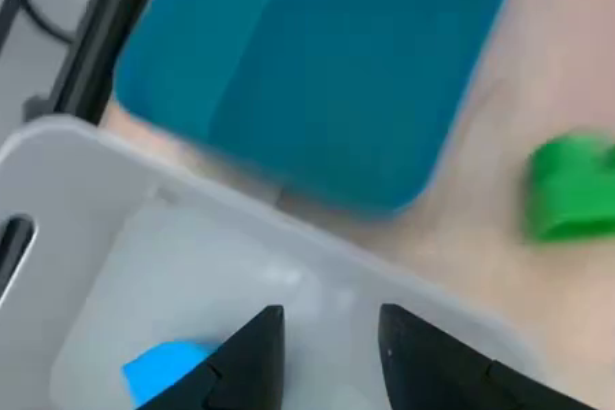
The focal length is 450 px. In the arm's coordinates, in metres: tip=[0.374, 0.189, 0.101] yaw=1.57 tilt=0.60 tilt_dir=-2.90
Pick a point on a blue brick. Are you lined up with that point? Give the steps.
Blue brick: pixel (167, 370)
Spot straight below the gripper: (344, 333)
Offset right in the picture ≈ -0.072 m
Offset up in the picture ≈ -0.015 m
Picture right, in the arm's axes = (cos(yaw), sin(yaw)) = (cos(1.57), sin(1.57)) = (0.001, 1.000)
Picture up, in the arm's axes = (-sin(yaw), cos(yaw)) = (-1.000, 0.001)
Move = offset right * picture right + offset up * picture up = -0.072 * (0.001, 1.000) + (-0.015) * (-1.000, 0.001) = (0.015, -0.072) m
Target = tip + move = (0.374, 0.189) + (0.015, -0.072) = (0.389, 0.117) m
Distance to move = sqrt(0.015^2 + (-0.072)^2) = 0.074 m
Lined up (within 0.02 m)? 0.074 >= 0.02, so no
